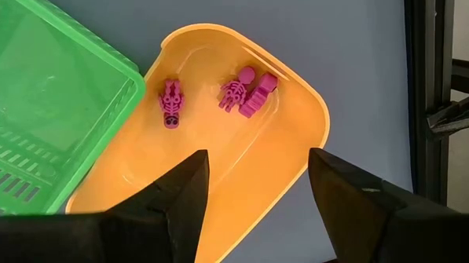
Where is the pink trinket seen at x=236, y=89 vertically in the frame compared to the orange tray seen at x=258, y=146, up or down? Answer: Up
Will moving the gripper forward by 0.2 m undershoot the pink trinket at the fingertips? Answer: Nope
